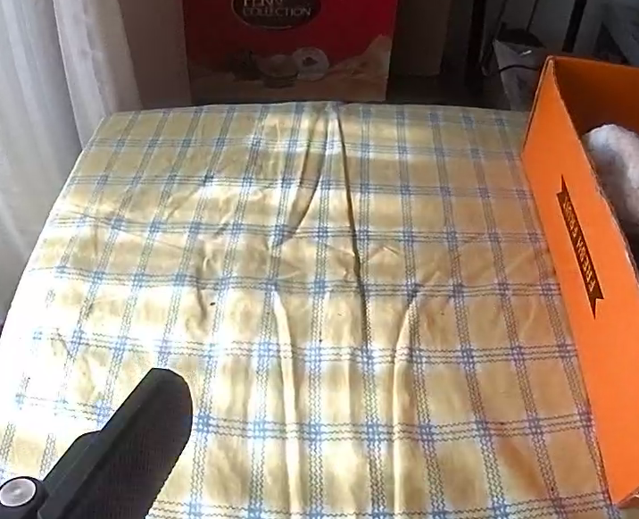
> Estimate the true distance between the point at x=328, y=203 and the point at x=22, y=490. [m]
Approximately 0.321 m.
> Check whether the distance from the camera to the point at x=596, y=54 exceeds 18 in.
Yes.
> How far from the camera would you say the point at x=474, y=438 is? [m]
Close to 0.259 m.
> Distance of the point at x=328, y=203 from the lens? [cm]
Maybe 37.9 cm.
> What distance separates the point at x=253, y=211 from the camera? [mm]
Around 375 mm.
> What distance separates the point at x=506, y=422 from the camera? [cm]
The depth is 26.6 cm.
